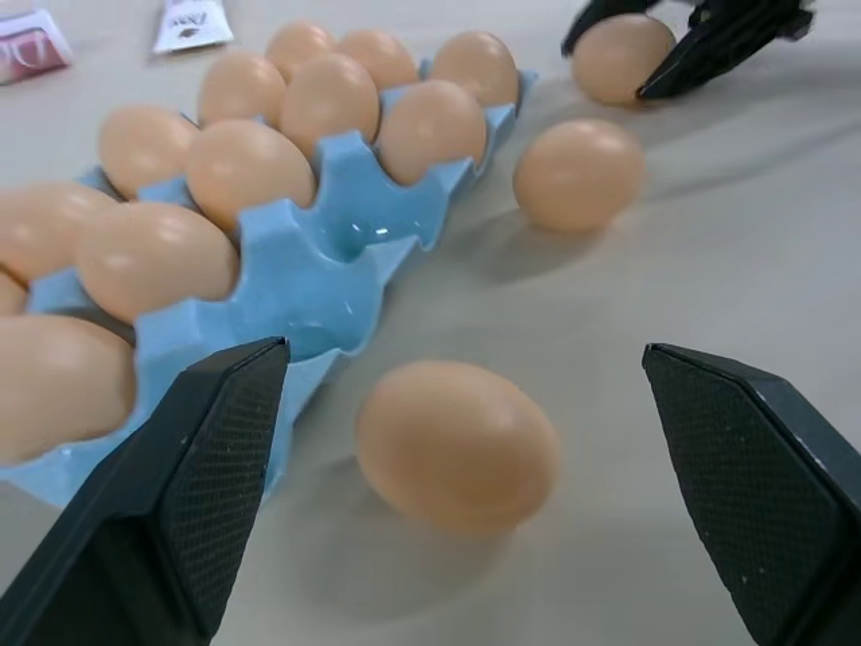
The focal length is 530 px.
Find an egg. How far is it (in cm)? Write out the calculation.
Location: (455, 447)
Endpoints: (361, 412), (554, 481)
Apparent span = √((554 - 361)² + (481 - 412)²) = 205 px
True span ≈ 4.7 cm
Depth = focal length · true span / apparent span = 530 · 4.7 / 205 = 12.2 cm
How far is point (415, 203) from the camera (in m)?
0.188
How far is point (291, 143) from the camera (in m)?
0.185
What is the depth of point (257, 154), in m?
0.172
